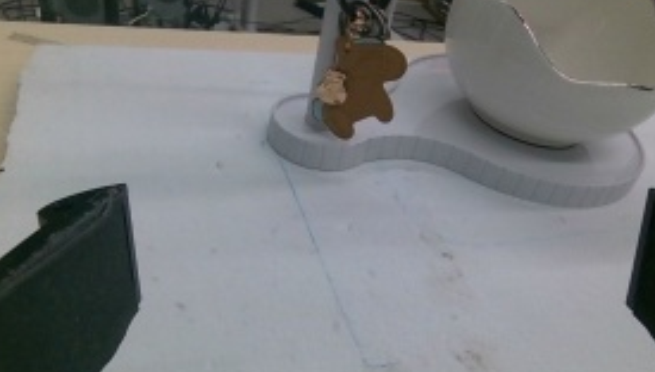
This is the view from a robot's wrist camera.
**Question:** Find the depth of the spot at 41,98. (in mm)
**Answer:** 286 millimeters.

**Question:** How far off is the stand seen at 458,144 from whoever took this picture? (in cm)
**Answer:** 30.0 centimeters.

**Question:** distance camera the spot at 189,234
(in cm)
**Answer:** 22.7 centimeters.

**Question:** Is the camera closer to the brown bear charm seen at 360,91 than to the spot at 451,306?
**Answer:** No.

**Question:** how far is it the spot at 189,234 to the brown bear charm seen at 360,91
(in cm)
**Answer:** 10.6 centimeters.

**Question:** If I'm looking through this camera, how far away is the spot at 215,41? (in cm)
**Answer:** 42.2 centimeters.

